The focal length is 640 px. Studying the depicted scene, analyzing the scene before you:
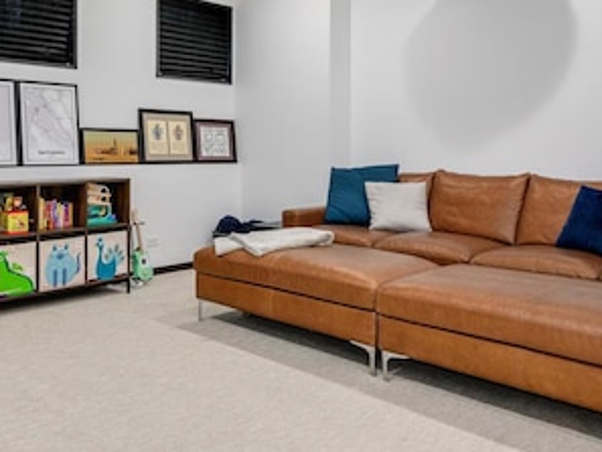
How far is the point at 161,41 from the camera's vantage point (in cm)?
565

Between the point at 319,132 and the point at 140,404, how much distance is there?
3359 mm

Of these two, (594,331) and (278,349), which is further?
(278,349)

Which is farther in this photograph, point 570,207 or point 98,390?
point 570,207

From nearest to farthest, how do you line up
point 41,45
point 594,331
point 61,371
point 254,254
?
1. point 594,331
2. point 61,371
3. point 254,254
4. point 41,45

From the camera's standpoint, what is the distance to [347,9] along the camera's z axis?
228 inches

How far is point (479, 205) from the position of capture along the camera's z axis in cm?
468

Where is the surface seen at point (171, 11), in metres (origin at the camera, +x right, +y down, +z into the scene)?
(-1.21, -2.01, 5.72)

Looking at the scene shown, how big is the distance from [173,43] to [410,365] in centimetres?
367

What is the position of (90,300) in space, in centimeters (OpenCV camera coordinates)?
(-160, 56, 476)

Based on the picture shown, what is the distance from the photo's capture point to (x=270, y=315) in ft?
12.7

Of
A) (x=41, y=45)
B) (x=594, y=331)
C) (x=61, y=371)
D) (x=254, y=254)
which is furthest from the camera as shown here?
(x=41, y=45)

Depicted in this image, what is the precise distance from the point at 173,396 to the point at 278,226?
9.25ft

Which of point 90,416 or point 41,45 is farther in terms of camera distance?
point 41,45

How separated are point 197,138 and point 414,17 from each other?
2232 mm

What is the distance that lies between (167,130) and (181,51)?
80 cm

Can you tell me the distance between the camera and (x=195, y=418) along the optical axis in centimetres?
282

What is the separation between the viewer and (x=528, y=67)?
4.86 meters

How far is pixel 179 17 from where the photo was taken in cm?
580

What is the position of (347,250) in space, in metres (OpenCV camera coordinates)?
(0.27, 0.13, 4.10)

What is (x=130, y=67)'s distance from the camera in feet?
17.8

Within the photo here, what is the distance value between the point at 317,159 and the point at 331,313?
246 centimetres

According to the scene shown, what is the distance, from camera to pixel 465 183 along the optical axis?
15.9 feet
